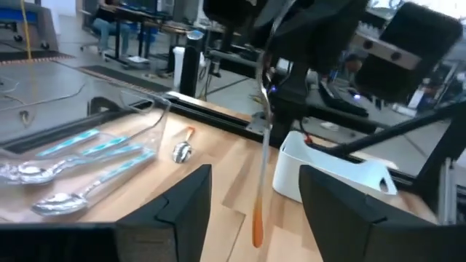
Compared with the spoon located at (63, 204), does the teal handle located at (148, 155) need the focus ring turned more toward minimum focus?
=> no
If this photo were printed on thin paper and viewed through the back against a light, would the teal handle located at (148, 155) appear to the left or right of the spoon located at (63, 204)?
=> left
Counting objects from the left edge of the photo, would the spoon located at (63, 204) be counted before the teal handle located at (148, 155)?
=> yes
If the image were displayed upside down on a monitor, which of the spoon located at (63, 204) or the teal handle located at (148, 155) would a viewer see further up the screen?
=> the spoon
